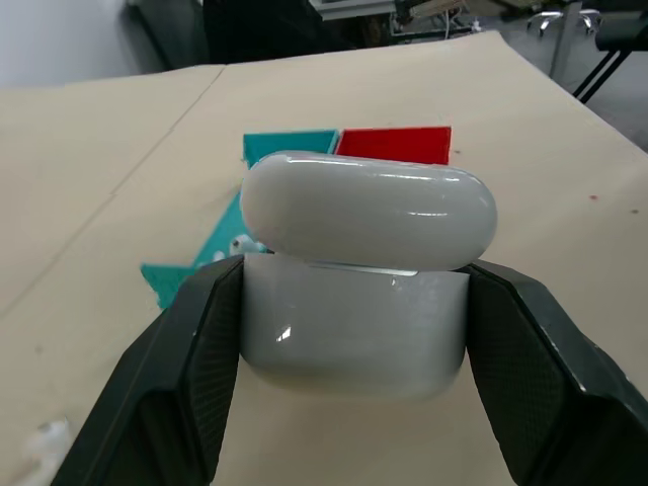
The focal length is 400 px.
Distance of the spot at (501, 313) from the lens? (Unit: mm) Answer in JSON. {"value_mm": 76}
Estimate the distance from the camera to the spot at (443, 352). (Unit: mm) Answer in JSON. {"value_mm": 83}
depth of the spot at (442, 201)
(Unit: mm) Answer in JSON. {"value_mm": 79}
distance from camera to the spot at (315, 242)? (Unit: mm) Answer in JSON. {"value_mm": 80}
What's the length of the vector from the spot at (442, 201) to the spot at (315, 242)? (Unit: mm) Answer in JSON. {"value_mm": 27}
